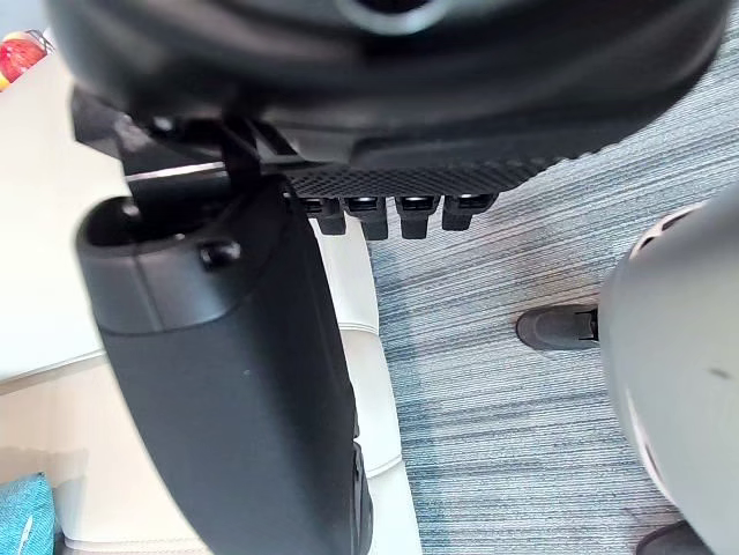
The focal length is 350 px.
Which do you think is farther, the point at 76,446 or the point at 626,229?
the point at 626,229

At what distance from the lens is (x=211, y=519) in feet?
0.220

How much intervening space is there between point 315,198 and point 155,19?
4.6 cm

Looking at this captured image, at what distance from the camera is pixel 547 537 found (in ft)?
1.689

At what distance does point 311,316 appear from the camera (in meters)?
0.066

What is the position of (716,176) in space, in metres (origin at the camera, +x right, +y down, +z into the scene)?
(0.483, -0.147, 0.493)

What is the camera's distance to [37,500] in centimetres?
32.7

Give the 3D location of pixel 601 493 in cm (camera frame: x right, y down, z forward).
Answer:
(32.1, 30.7, 50.0)

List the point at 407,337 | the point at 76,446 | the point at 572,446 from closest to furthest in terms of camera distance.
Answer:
the point at 76,446, the point at 572,446, the point at 407,337

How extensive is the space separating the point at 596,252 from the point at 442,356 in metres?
0.291

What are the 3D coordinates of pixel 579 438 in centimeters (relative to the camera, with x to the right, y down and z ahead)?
(29.9, 23.6, 51.9)

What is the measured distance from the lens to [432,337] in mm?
619

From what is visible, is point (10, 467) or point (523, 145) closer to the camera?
point (523, 145)

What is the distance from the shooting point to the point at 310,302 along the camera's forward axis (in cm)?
6.6

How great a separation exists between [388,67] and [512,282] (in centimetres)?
58.1

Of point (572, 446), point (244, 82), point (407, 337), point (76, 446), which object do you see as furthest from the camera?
point (407, 337)

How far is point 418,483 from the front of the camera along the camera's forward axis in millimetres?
591

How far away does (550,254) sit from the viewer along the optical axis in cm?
56.2

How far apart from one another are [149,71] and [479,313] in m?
0.590

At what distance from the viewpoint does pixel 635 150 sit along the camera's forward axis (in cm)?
53.9

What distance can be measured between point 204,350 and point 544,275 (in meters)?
0.588

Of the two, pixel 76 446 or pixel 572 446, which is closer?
pixel 76 446

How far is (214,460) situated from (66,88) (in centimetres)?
33.6
